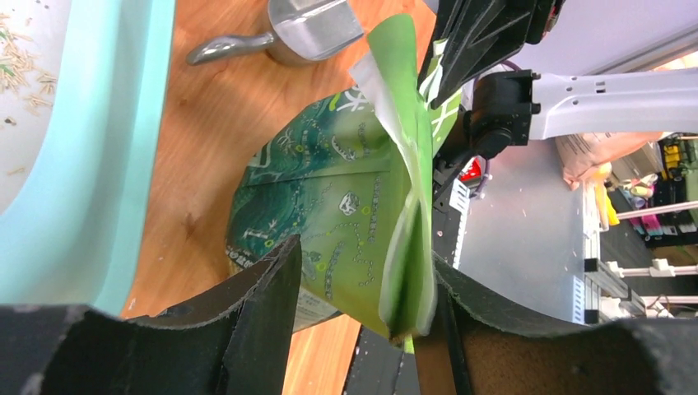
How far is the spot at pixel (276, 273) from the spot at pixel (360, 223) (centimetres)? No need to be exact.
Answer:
Around 7 cm.
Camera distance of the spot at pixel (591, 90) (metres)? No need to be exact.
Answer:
Around 0.38 m.
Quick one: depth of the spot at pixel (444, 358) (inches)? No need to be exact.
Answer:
Around 3 in.
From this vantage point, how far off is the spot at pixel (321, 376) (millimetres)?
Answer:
Around 347 mm.
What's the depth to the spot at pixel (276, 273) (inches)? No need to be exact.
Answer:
Around 4 in.
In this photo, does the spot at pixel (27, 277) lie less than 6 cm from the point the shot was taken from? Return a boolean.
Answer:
False
